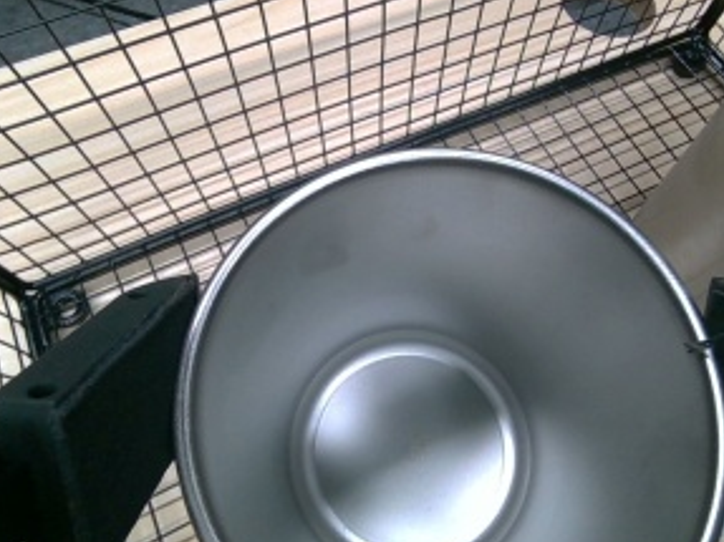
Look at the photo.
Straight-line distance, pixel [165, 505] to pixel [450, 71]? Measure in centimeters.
Estimated: 21.3cm.
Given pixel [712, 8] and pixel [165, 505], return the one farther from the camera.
pixel [712, 8]
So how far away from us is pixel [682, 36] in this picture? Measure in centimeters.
It's roughly 24.9cm from the lens.
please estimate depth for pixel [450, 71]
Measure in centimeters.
Roughly 25.6cm from the viewpoint.
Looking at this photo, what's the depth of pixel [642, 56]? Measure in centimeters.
Close to 24.6cm.
